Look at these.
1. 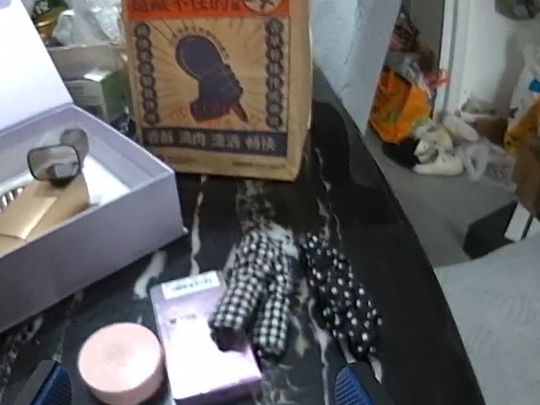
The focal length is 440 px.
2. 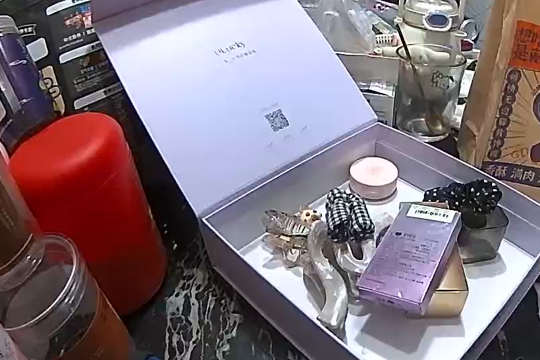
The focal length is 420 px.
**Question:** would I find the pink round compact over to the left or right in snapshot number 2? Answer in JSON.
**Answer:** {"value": "right"}

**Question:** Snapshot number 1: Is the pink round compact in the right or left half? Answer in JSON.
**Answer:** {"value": "left"}

